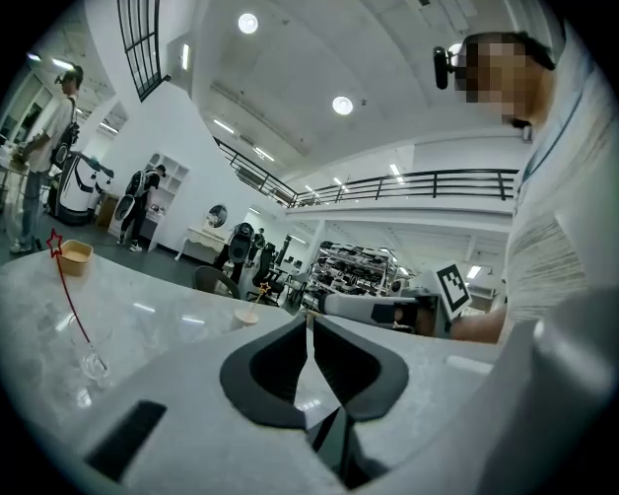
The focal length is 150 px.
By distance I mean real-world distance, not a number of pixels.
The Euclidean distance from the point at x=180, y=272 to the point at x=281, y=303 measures 7 ft.
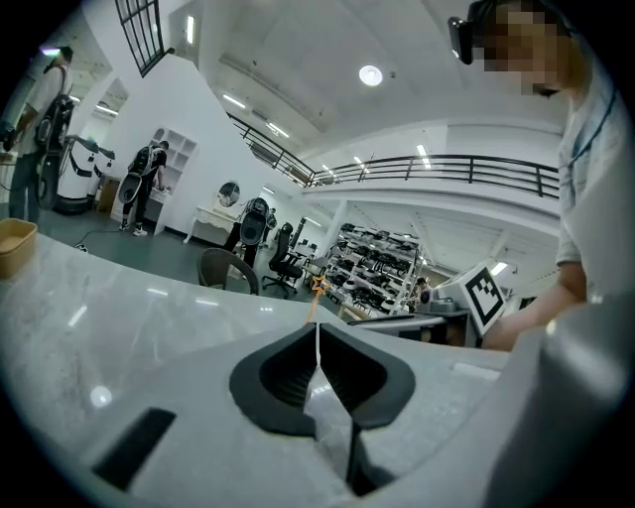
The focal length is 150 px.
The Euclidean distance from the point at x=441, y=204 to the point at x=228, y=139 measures 14 ft.
